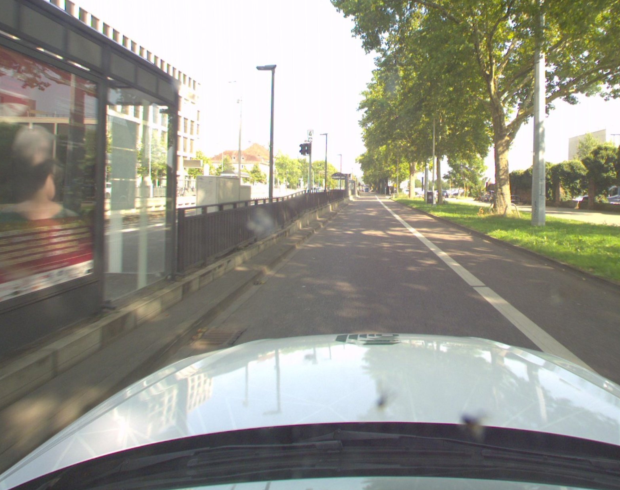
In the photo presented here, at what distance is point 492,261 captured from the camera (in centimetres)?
776

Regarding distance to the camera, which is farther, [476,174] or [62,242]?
[476,174]

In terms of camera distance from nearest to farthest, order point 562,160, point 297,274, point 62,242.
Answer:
point 297,274 → point 62,242 → point 562,160

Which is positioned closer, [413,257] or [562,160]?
[413,257]

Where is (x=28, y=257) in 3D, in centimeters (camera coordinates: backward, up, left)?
(-673, -13, 429)

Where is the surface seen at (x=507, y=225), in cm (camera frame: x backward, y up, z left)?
(-1374, 68, -744)

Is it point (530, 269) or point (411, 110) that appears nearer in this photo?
point (530, 269)

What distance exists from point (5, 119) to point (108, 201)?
2789 cm

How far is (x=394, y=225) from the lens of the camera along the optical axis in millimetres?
16358

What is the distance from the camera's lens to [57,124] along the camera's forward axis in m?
47.2

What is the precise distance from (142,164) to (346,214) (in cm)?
2014

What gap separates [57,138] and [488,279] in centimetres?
5340

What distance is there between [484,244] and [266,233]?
19.1 feet

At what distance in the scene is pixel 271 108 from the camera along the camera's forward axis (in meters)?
10.7

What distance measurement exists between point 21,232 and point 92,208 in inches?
279

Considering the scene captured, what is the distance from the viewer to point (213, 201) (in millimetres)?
6850

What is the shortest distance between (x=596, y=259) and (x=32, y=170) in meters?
25.3

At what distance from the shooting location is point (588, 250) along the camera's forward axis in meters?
7.60

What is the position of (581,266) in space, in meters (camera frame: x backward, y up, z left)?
(-6.32, -0.41, -4.76)

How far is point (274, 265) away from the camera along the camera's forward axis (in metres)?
8.17

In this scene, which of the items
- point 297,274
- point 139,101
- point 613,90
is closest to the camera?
point 139,101

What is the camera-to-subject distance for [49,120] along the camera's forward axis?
151ft

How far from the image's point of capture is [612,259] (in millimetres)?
6568
